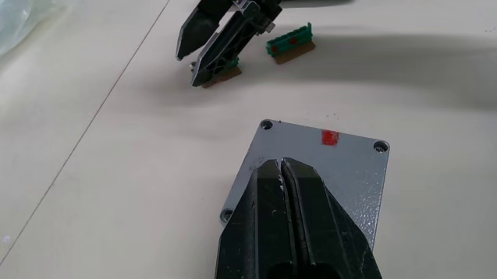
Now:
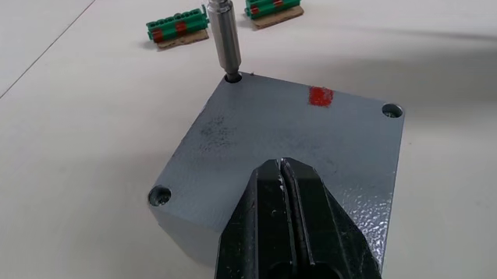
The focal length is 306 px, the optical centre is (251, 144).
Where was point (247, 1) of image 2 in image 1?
[268, 42]
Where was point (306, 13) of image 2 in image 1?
[317, 47]
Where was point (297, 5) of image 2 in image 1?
[309, 41]
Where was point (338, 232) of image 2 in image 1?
on the gripper
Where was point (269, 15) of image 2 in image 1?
[287, 52]
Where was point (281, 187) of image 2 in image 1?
on the gripper
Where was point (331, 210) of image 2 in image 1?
on the gripper
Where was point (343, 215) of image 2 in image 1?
on the gripper
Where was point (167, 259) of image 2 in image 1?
hidden
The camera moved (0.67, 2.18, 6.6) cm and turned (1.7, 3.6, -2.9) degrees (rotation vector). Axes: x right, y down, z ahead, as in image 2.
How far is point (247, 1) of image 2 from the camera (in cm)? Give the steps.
In image 1: (268, 42)
Lens distortion: small
Without the rotation = (268, 42) rotated by (-1.7, -3.6, 2.9) degrees = (254, 53)
Shift in y = 53 - 1 = 52 px
Pixels from centre = 53 - 144 = -91 px
Depth = (focal length × move down - pixels from centre × move ahead) / shift = (306 × 2.18 - (-91) × 6.6) / 52 = (667.08 - (-600.6)) / 52 = 1267.68 / 52 = 24.4 cm
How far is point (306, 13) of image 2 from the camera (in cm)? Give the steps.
In image 1: (317, 47)
Lens distortion: small
Without the rotation = (317, 47) rotated by (-1.7, -3.6, 2.9) degrees = (301, 61)
Shift in y = 61 - 13 = 48 px
Pixels from centre = 61 - 144 = -83 px
Depth = (focal length × move down - pixels from centre × move ahead) / shift = (306 × 2.18 - (-83) × 6.6) / 48 = (667.08 - (-547.8)) / 48 = 1214.88 / 48 = 25.3 cm
